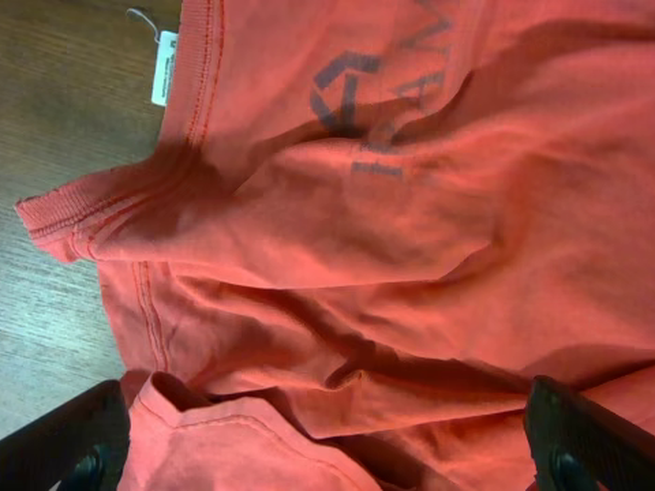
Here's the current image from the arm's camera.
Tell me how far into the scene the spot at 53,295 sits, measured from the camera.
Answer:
24.5 cm
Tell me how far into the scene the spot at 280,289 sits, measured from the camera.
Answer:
22.1 cm
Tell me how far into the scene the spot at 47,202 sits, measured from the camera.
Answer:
17.4 cm
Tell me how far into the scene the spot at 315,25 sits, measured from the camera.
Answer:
18.8 cm
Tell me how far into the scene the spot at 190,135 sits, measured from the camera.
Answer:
20.8 cm
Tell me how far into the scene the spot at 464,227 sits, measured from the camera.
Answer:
19.8 cm
